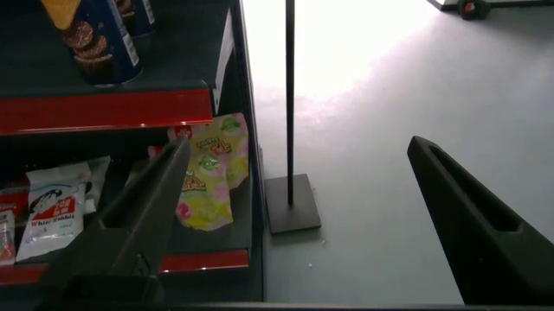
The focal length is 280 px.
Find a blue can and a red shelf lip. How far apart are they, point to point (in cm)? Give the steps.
Blue can: pixel (87, 21), depth ≈ 26.9 cm
Red shelf lip: pixel (164, 108), depth ≈ 32.5 cm
Difference across the image ≈ 9.2 cm
Depth difference = 32.5 - 26.9 = 5.6 cm
Total distance = sqrt(difference across the image^2 + depth difference^2) = sqrt(9.2^2 + 5.6^2) = 10.8 cm
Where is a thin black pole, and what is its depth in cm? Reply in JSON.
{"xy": [289, 142], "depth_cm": 104.1}
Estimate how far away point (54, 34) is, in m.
0.449
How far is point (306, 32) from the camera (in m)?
2.447
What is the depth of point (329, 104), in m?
1.840
